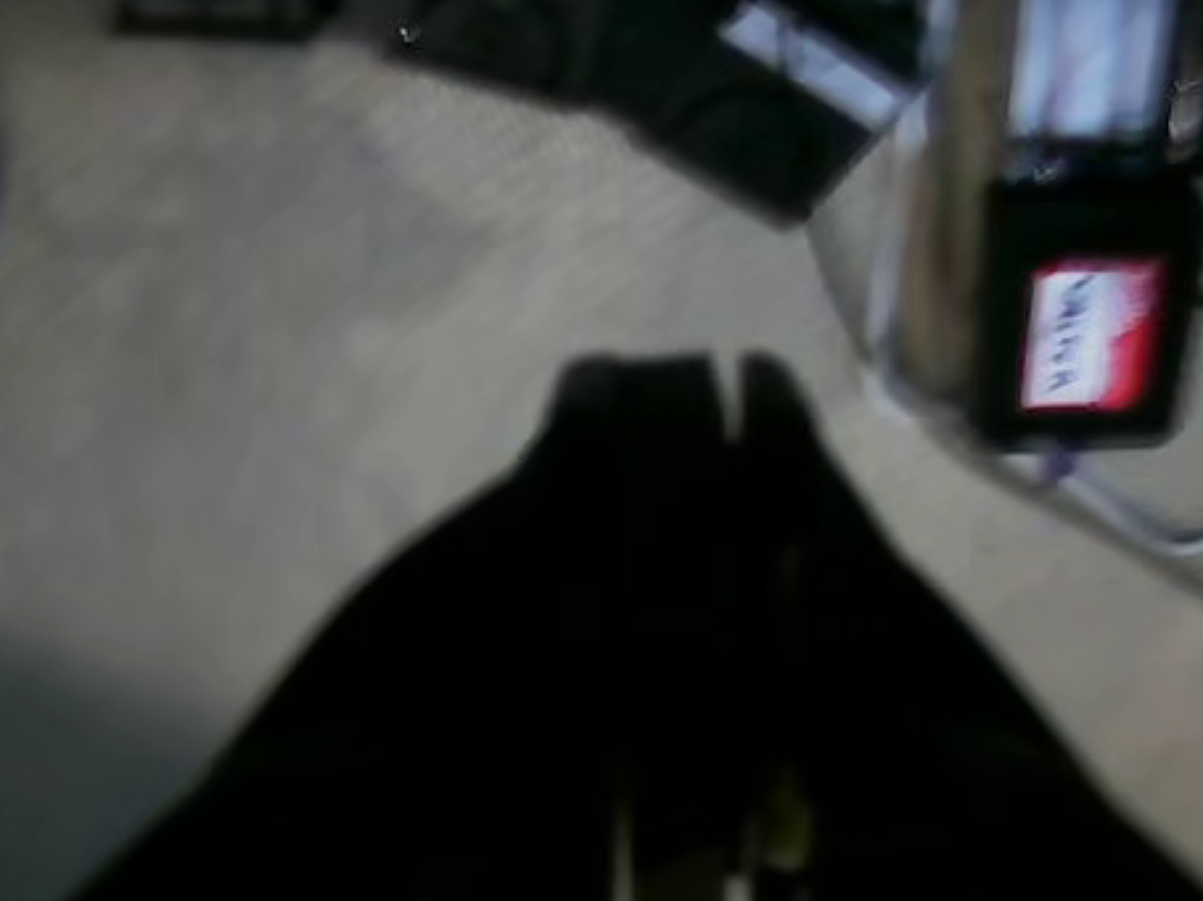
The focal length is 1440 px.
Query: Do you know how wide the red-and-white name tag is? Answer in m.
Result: About 0.063 m.
